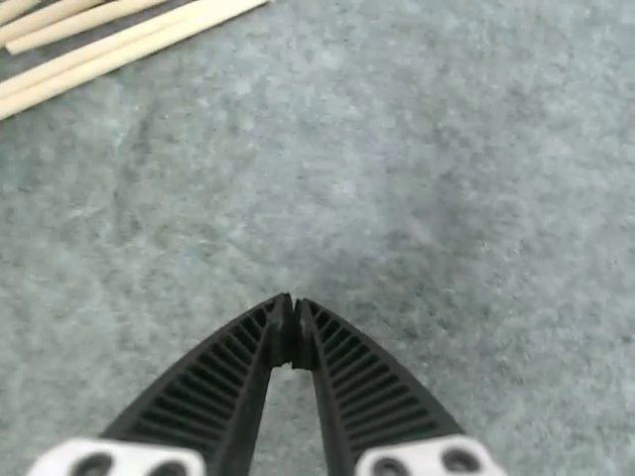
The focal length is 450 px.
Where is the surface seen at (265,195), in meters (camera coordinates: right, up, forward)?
(-0.018, 0.016, 0.173)

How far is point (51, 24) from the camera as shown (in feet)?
0.56

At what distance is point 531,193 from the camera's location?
0.19 meters

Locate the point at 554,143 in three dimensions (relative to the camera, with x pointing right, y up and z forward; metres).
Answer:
(0.105, 0.041, 0.195)

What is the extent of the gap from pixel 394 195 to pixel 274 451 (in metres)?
0.11

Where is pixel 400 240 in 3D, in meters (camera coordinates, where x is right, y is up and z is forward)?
(0.035, -0.001, 0.178)

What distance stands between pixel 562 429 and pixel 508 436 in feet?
0.08

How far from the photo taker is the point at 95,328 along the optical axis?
0.16 m

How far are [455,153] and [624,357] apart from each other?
0.11 m

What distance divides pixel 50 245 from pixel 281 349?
9.7cm

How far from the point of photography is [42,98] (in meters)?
0.17

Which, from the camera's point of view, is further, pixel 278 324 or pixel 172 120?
pixel 172 120

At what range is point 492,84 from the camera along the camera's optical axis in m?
0.20

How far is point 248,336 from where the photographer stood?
11.3 centimetres

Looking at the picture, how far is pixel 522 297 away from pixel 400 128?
85mm

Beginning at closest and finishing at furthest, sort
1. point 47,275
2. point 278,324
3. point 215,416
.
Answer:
point 215,416
point 278,324
point 47,275

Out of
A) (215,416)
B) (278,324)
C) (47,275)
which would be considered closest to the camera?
(215,416)

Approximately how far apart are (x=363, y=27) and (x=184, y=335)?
0.14 m

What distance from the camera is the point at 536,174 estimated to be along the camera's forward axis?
0.629ft

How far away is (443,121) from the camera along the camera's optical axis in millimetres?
189

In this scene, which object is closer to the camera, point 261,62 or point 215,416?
point 215,416

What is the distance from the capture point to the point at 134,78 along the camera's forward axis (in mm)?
173
